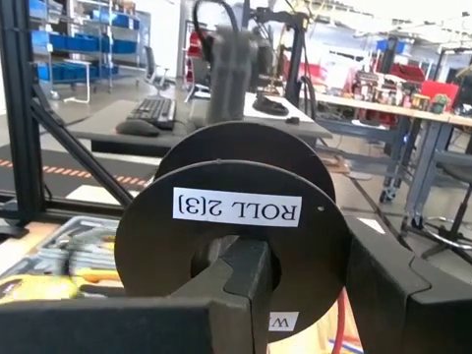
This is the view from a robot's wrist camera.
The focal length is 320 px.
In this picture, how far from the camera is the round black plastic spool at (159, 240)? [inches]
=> It's 3.6 inches away.
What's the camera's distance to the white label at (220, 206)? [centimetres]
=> Maybe 8.9 centimetres.
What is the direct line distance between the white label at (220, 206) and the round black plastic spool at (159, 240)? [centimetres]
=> ~2.1 centimetres
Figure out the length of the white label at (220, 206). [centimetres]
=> It's 3.5 centimetres long.
